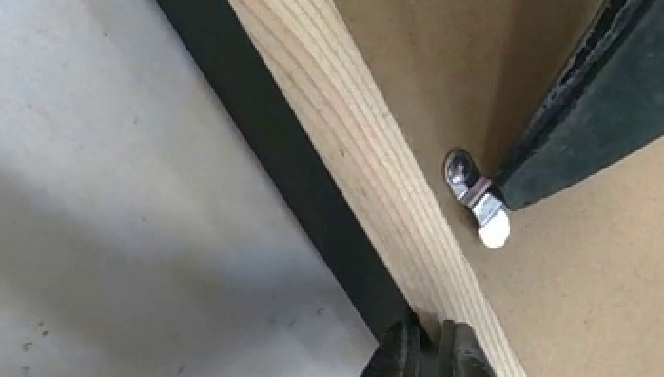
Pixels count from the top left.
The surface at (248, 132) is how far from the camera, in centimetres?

about 13.9 cm

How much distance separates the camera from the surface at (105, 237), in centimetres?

about 12.9 cm

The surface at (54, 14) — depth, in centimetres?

about 12.1 cm

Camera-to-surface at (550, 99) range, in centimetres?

about 15.1 cm

